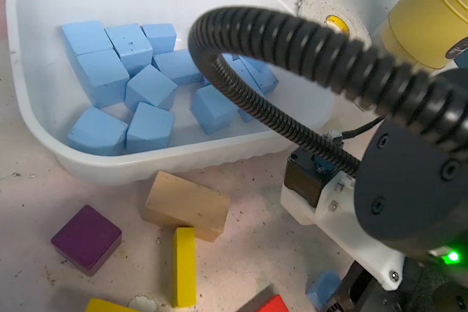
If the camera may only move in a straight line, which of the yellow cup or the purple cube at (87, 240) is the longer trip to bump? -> The yellow cup.
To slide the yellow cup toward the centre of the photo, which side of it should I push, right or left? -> Right.
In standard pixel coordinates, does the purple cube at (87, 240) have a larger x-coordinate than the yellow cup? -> No.
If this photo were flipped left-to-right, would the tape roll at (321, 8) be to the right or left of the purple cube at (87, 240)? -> Left.
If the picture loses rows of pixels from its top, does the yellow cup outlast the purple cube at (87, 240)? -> No.
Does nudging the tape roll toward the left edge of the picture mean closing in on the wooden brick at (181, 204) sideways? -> Yes.
